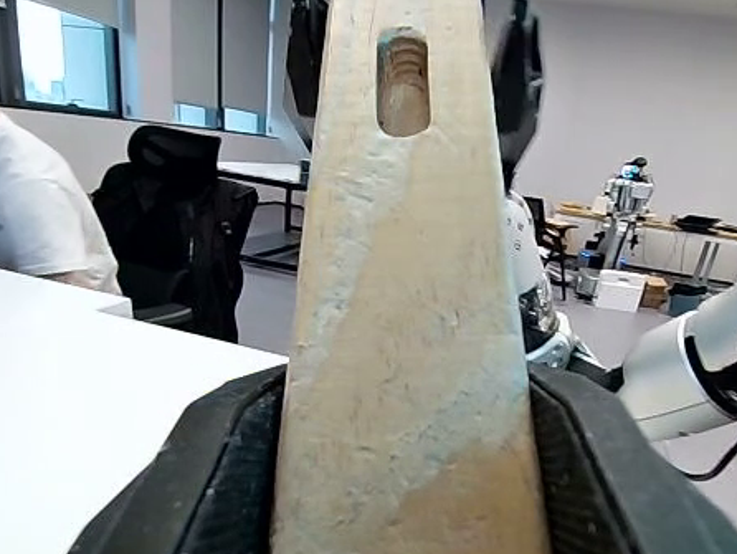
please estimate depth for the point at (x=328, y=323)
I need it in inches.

approx. 3.1 inches

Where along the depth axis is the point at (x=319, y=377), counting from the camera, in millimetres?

approx. 74 millimetres

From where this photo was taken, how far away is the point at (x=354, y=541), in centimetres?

approx. 6.3 centimetres

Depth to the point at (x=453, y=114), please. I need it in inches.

approx. 3.8 inches

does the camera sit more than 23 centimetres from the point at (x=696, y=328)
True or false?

true

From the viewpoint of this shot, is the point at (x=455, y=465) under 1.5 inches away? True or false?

false

